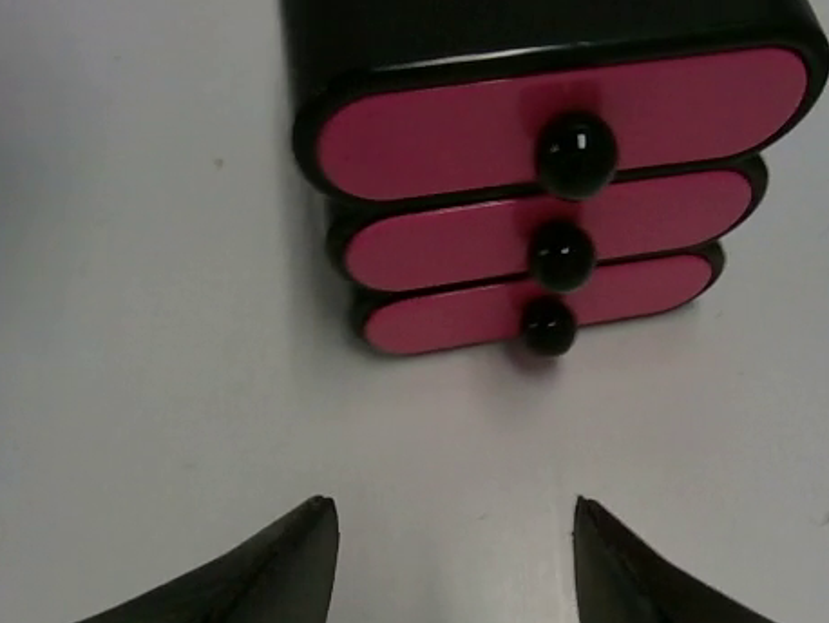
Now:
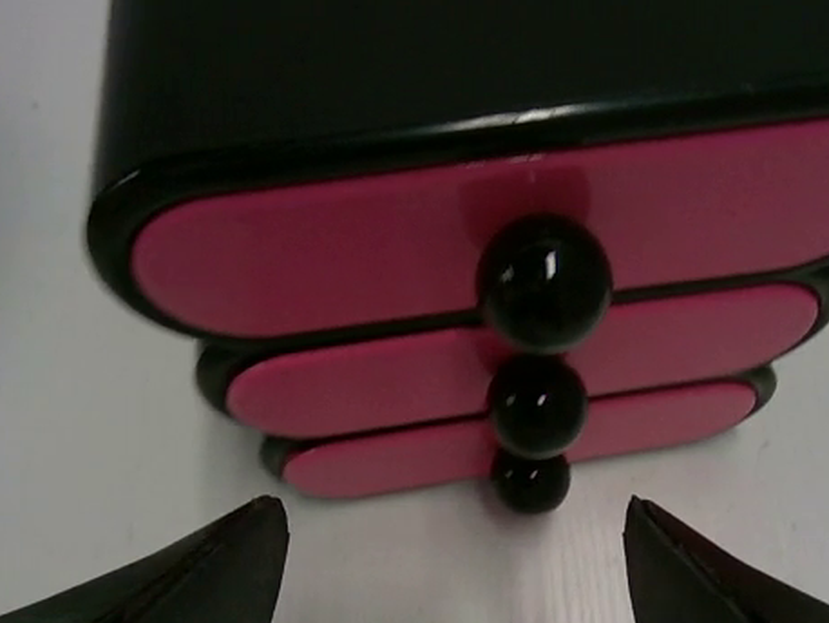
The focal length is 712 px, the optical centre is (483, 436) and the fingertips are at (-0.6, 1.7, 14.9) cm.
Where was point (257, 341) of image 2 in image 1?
[380, 205]
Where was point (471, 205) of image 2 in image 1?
[527, 105]
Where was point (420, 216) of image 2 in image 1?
[498, 111]
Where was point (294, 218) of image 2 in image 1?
[423, 112]
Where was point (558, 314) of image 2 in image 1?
[585, 174]
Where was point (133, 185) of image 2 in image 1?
[330, 89]
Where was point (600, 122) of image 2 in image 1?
[609, 50]
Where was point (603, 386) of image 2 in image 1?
[604, 252]
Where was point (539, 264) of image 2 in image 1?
[575, 141]
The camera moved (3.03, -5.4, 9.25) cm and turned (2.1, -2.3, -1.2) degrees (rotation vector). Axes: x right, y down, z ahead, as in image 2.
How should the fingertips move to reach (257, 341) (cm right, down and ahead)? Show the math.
Same point in image 1: (380, 205)
Lens distortion: small
Without the rotation = (380, 205) rotated by (-2.1, 2.3, 1.2) degrees = (415, 233)
Disparity in x = 415 - 257 = 158 px
Pixels from centre = 415 - 483 = -68 px
Depth = (focal length × move right - pixels from centre × move ahead) / disparity = (712 × 3.03 - (-68) × 9.25) / 158 = (2157.36 - (-629)) / 158 = 2786.36 / 158 = 17.6 cm
Right of the camera = (x - centre x) × depth / focal length = (257 - 483) × 17.6 / 712 = -5.6 cm
Down from the camera = (y - centre y) × depth / focal length = (341 - 436) × 17.6 / 712 = -2.3 cm
From the fingertips = (right, down, depth) - fingertips = (-5.6, -2.3, 17.6) - (-0.6, 1.7, 14.9) = (-5.0, -4.0, 2.7) cm
Would the fingertips close on that exact spot? no
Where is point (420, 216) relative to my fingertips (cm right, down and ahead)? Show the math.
Same point in image 1: (498, 111)
Lens distortion: small
Without the rotation = (498, 111) rotated by (-2.1, 2.3, 1.2) degrees = (533, 142)
Disparity in x = 533 - 420 = 113 px
Pixels from centre = 533 - 483 = 50 px
Depth = (focal length × move right - pixels from centre × move ahead) / disparity = (712 × 3.03 - 50 × 9.25) / 113 = (2157.36 - 462.5) / 113 = 1694.86 / 113 = 15.0 cm
Right of the camera = (x - centre x) × depth / focal length = (420 - 483) × 15.0 / 712 = -1.3 cm
Down from the camera = (y - centre y) × depth / focal length = (216 - 436) × 15.0 / 712 = -4.6 cm
From the fingertips = (right, down, depth) - fingertips = (-1.3, -4.6, 15.0) - (-0.6, 1.7, 14.9) = (-0.7, -6.3, 0.1) cm
Would the fingertips close on that exact spot? no
